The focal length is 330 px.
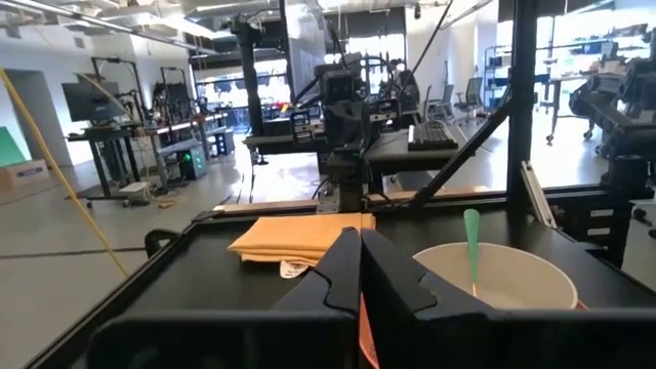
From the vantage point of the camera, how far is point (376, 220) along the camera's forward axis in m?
0.72

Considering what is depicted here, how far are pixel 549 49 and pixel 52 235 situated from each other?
5572 millimetres

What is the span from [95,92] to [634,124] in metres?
4.60

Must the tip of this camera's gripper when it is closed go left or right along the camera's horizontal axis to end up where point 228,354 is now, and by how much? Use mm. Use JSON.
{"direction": "left", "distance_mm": 21}

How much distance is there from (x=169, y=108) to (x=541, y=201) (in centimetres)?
468.6

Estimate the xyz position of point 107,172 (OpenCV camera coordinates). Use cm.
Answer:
(-283.8, -19.1, 417.9)

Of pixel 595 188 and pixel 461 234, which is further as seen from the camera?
pixel 595 188

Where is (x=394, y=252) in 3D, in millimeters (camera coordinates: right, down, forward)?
(16, 17, 85)

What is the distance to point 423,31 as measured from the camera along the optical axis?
12.872ft

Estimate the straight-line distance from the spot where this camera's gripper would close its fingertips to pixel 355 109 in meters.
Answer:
0.45

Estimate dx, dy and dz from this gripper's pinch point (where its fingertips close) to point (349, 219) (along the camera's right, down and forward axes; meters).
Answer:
(0.028, 0.047, 0.572)

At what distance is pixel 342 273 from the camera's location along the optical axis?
0.240ft

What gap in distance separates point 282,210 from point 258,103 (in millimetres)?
582

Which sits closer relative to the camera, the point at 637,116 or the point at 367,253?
the point at 367,253

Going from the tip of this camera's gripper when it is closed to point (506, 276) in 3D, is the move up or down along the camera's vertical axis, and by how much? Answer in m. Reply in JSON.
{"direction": "down", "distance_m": 0.085}

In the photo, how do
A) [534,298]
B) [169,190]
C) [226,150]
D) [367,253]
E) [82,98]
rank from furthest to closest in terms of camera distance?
[226,150]
[169,190]
[82,98]
[534,298]
[367,253]

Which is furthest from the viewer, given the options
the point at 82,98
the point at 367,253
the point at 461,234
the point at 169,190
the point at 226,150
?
the point at 226,150

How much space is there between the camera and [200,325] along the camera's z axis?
35mm

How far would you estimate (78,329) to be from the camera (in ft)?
1.39

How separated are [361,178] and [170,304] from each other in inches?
17.36

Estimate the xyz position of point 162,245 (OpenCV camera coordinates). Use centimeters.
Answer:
(-35.2, 12.1, 69.2)

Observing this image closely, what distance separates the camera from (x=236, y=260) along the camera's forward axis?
1.965ft

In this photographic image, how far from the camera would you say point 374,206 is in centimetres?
75.0

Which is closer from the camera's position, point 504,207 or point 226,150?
point 504,207

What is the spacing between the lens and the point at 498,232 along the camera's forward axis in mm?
606

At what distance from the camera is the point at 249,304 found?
46.6cm

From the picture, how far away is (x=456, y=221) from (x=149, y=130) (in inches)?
167.87
